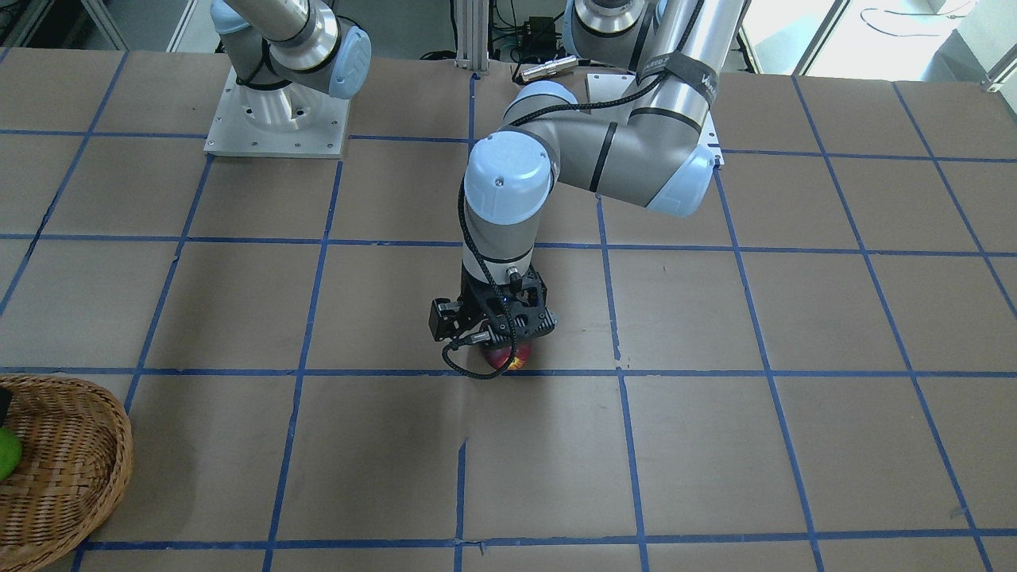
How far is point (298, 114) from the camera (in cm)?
105.8
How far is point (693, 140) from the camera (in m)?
0.565
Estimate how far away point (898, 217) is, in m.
1.044
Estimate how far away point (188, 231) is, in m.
0.956
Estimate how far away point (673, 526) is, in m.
0.756
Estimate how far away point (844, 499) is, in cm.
78.6
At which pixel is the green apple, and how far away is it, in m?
(11, 448), 0.719 m
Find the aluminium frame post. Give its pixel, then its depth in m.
(473, 16), 1.089 m
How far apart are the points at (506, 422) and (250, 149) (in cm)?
70.4
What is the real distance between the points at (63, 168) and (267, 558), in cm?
81.7
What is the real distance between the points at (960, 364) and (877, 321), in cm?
13.6
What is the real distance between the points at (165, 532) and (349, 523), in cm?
23.4
